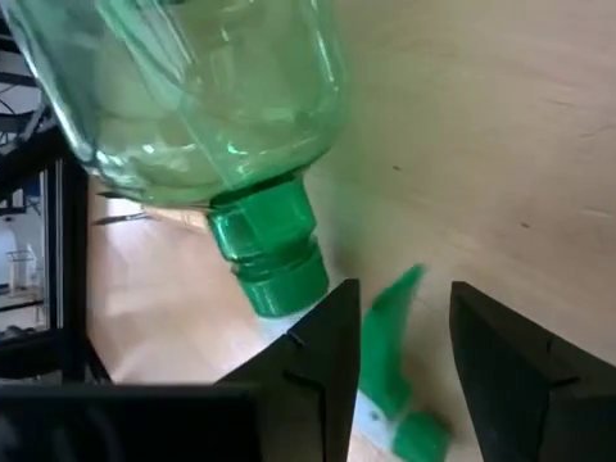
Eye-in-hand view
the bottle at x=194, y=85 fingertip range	8.1 cm
